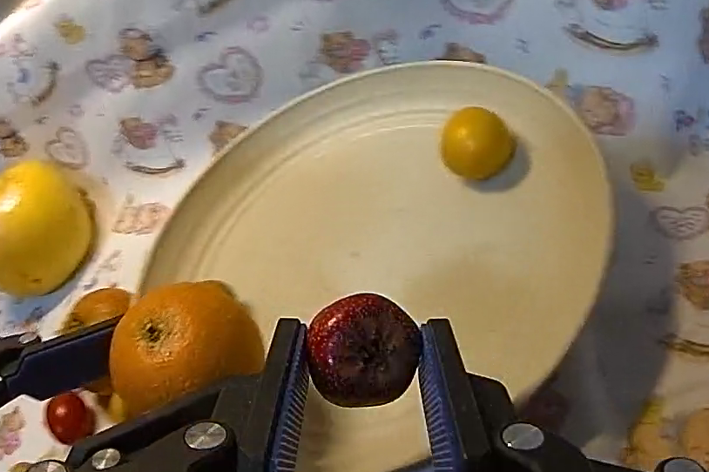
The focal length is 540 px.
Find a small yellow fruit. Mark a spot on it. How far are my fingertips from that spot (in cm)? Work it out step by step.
Where the fingertips would meet: at (368, 343), depth ≈ 12.9 cm
Small yellow fruit: at (476, 141), depth ≈ 20.3 cm
Forward = object depth - fingertip depth = 20.3 - 12.9 = 7.4 cm
Right of the fingertips ≈ 4.3 cm
Down from the fingertips ≈ -5.8 cm
Straight-line distance = √(forward² + right² + down²) = √(7.4² + 4.3² + (-5.8)²) = 10.3 cm
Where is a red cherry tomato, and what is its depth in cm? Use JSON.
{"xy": [70, 421], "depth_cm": 19.9}
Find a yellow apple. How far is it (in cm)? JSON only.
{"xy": [26, 227], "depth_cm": 26.5}
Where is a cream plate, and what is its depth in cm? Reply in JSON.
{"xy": [336, 196], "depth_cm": 24.2}
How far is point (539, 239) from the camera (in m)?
0.18
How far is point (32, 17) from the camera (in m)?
0.24
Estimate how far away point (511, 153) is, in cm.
20.7
